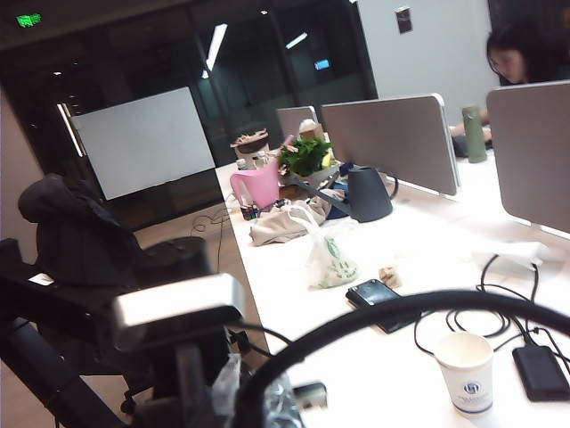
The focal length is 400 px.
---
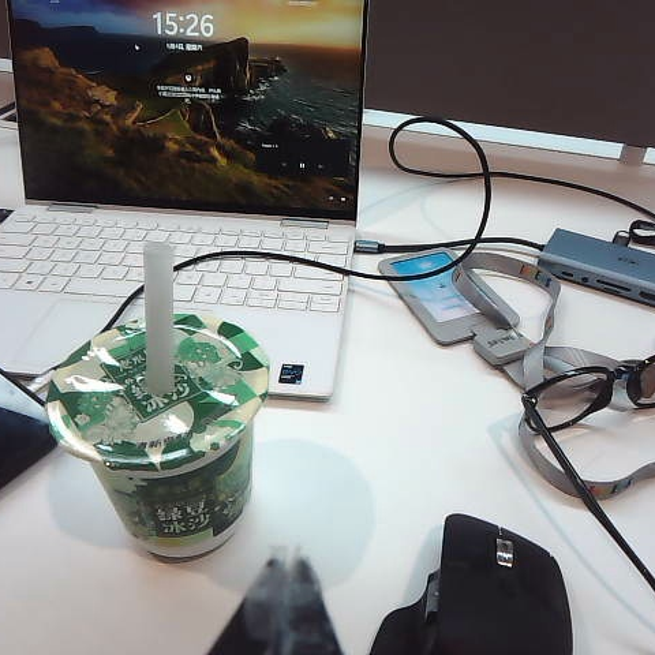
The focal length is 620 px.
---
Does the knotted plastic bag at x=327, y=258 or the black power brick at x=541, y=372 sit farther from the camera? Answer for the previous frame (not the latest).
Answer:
the knotted plastic bag
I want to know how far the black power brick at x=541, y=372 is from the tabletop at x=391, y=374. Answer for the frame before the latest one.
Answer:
roughly 21.5 centimetres
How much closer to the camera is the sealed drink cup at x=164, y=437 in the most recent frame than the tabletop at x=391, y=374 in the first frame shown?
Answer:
43.4 centimetres
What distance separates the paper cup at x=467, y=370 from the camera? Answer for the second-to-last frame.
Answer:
roughly 51.5 centimetres
